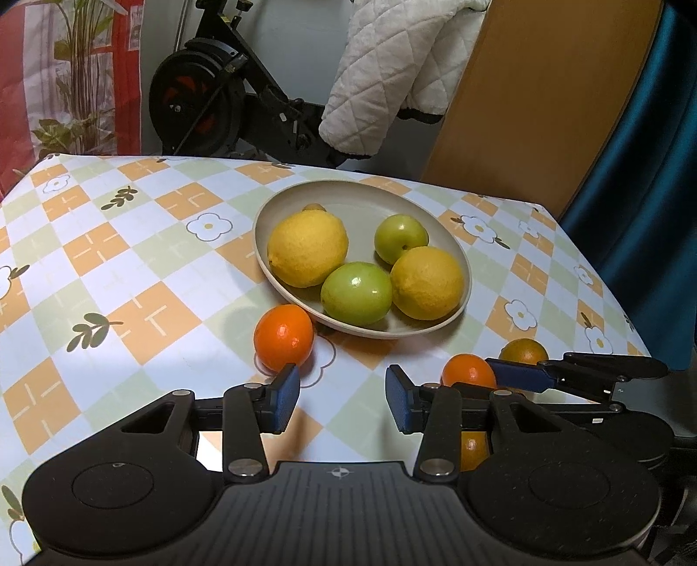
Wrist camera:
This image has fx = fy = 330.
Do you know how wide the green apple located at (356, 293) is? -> approx. 4.8 cm
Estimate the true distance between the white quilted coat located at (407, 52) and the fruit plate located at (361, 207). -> approx. 48.5 cm
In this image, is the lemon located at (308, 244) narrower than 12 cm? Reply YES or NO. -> YES
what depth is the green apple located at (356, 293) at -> approx. 21.4 cm
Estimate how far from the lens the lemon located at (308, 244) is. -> approx. 21.8 cm
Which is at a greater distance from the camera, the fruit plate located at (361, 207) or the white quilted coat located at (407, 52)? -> the white quilted coat
